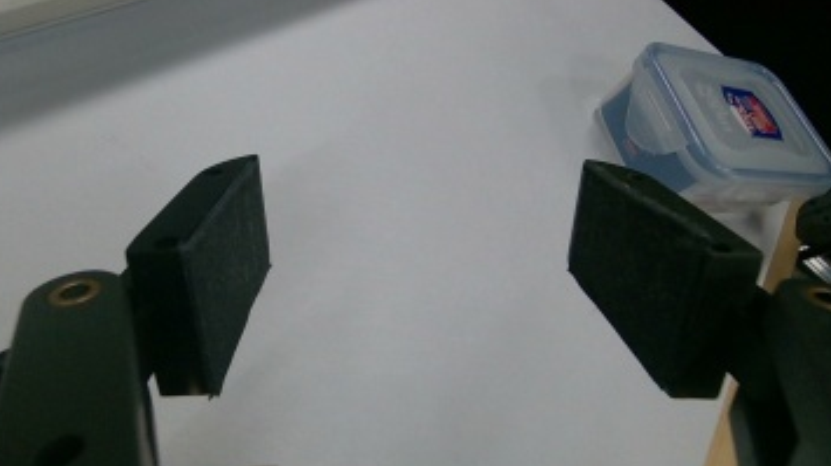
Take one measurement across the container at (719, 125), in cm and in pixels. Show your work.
True size ≈ 12.2 cm
Edge pixels: (627, 78), (825, 189)
Size in the image = sqrt((825 - 627)^2 + (189 - 78)^2) = 227 px
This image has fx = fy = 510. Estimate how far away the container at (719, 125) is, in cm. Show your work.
Distance = focal length * true size / size in the image = 510 * 12.2 / 227 = 27.4 cm
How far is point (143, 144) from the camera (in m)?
0.20
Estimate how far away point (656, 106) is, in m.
0.27
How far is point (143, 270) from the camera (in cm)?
7.3
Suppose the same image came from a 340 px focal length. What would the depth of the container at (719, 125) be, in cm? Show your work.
Distance = focal length * true size / size in the image = 340 * 12.2 / 227 = 18.3 cm
